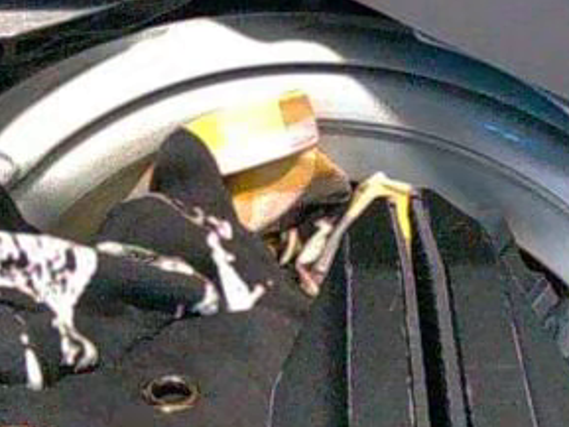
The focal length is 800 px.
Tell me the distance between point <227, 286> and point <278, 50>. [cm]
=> 20.6 centimetres
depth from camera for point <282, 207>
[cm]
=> 45.4 centimetres
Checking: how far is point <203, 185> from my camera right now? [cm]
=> 37.4 centimetres
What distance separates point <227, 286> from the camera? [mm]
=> 277 millimetres
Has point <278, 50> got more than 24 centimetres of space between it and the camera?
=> yes
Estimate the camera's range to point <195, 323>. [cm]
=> 22.9 centimetres
